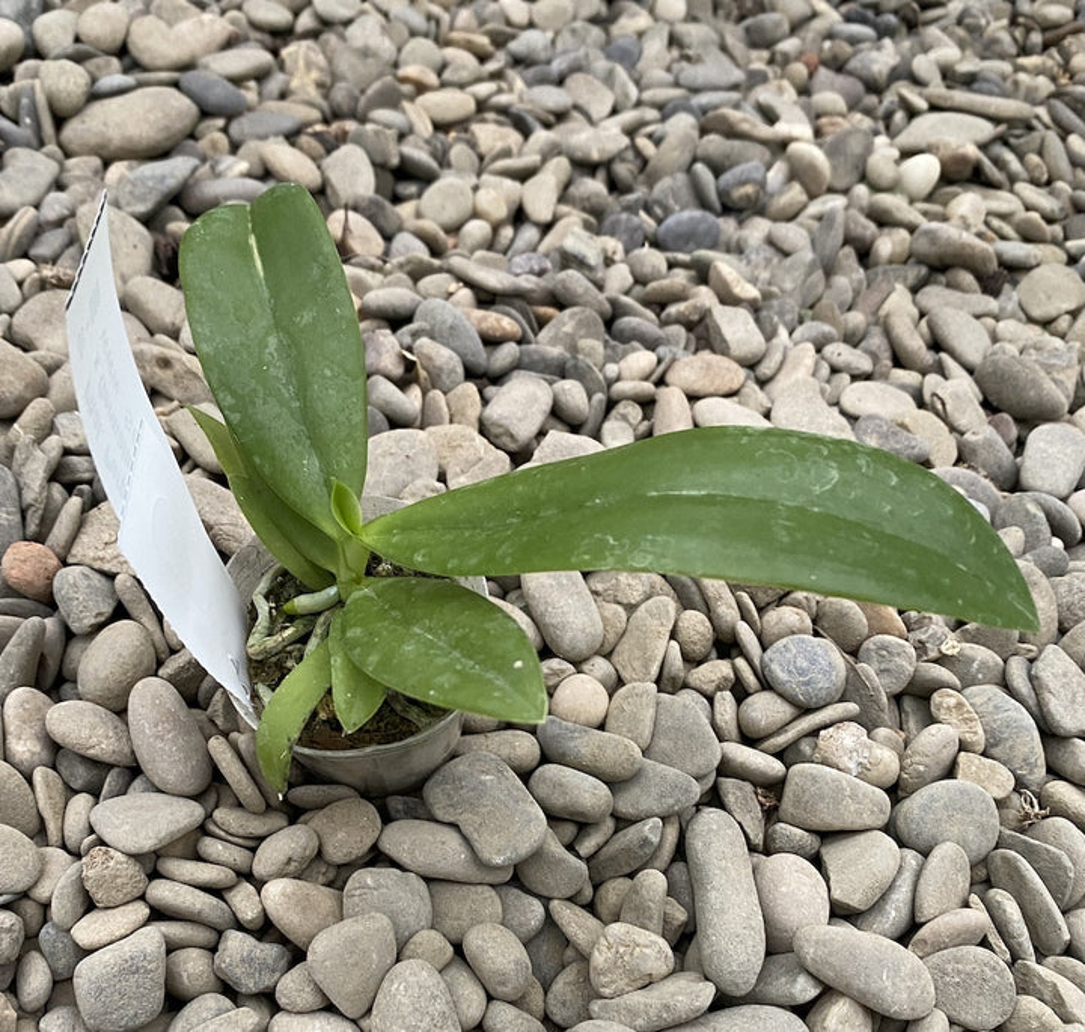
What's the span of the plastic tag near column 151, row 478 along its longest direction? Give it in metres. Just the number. 0.131
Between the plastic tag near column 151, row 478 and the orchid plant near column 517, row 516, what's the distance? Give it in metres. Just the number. 0.091
